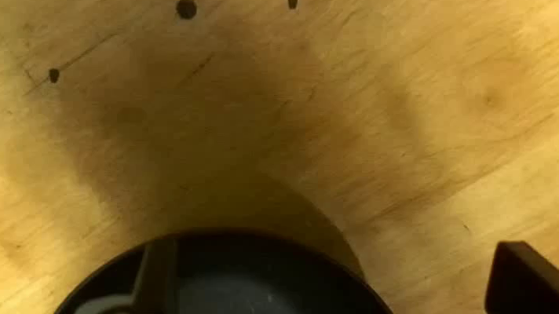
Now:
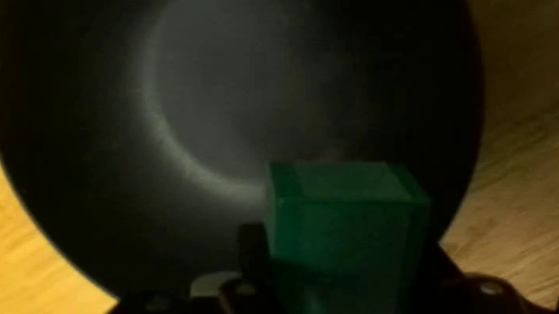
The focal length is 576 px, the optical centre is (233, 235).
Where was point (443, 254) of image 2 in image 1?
on the gripper
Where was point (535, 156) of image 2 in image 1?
out of view
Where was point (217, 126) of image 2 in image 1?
out of view
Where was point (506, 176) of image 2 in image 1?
out of view
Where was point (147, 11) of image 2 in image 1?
hidden
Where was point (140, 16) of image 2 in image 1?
hidden
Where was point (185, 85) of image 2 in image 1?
out of view
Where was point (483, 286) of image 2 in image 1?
on the gripper
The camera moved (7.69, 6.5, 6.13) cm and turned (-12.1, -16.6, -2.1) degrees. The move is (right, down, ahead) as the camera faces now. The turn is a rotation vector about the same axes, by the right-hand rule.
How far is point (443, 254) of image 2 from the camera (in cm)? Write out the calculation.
Match in image 1: it moves with the camera, so can't triangulate
Depth by eye ≈ 14.6 cm
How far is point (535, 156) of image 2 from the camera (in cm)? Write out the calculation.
Match in image 1: out of view, so can't triangulate
Depth by eye ≈ 23.6 cm
